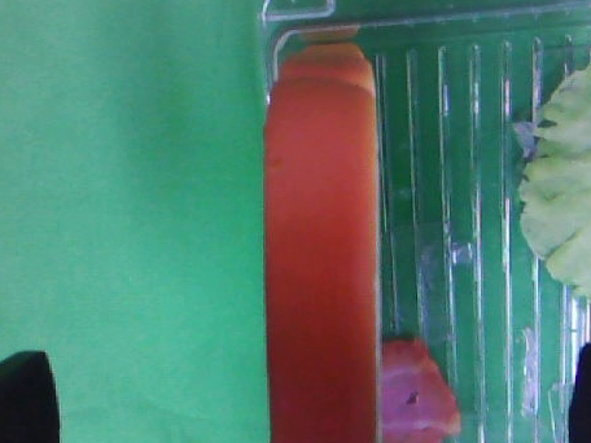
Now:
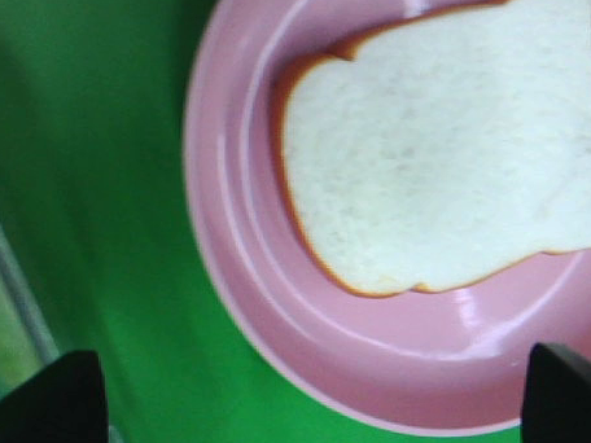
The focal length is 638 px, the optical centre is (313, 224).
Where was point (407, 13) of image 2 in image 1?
out of view
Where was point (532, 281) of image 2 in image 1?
out of view
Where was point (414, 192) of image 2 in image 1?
out of view
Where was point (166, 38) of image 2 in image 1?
out of view
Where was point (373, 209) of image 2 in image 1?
out of view
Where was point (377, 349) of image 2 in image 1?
out of view
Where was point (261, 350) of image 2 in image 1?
out of view
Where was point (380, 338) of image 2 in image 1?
out of view
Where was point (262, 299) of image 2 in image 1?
out of view
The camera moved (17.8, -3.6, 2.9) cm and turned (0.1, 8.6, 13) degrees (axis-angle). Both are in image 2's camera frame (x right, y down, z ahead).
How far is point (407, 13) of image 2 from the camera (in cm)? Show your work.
Same point in image 1: out of view, so can't triangulate
Estimated depth ≈ 23.3 cm
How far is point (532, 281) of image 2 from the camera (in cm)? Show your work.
Same point in image 1: out of view, so can't triangulate
Estimated depth ≈ 27.1 cm
